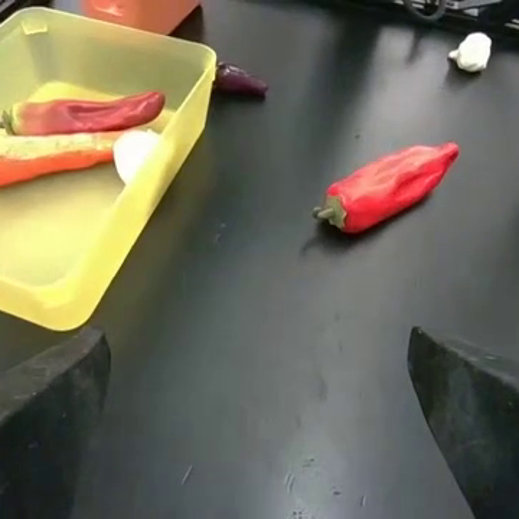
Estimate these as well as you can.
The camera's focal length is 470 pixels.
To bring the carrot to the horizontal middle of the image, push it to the right.
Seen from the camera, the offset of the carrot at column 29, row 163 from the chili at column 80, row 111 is 3.2 cm left, 4.8 cm down and 2.4 cm back.
